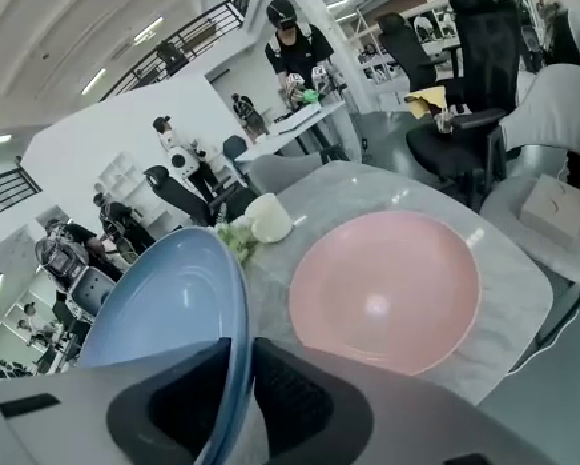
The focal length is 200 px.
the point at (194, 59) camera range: 135 in
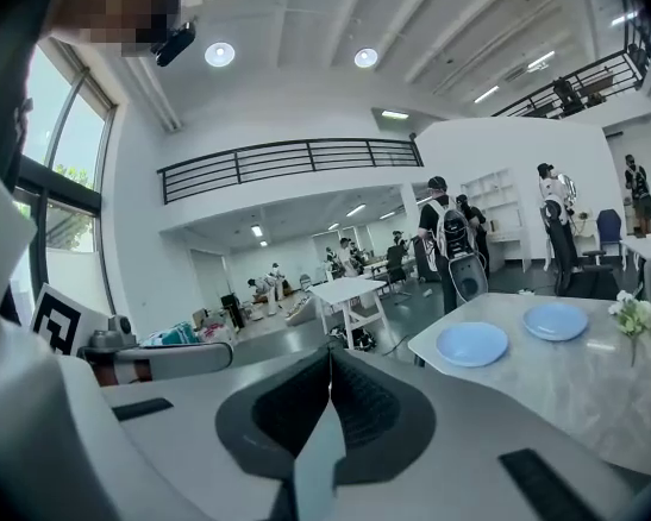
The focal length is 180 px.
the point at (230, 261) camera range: 218 in
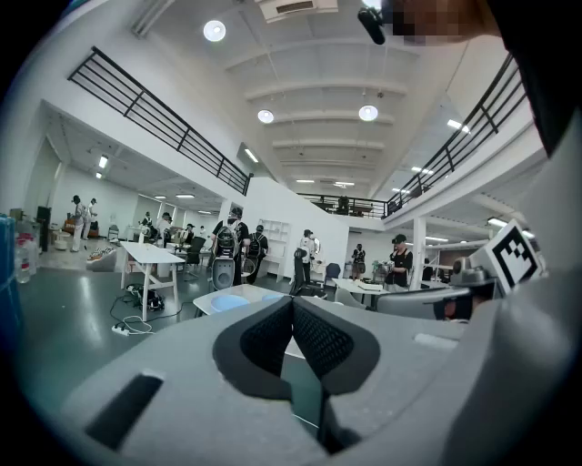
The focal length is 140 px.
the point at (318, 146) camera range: 228 in
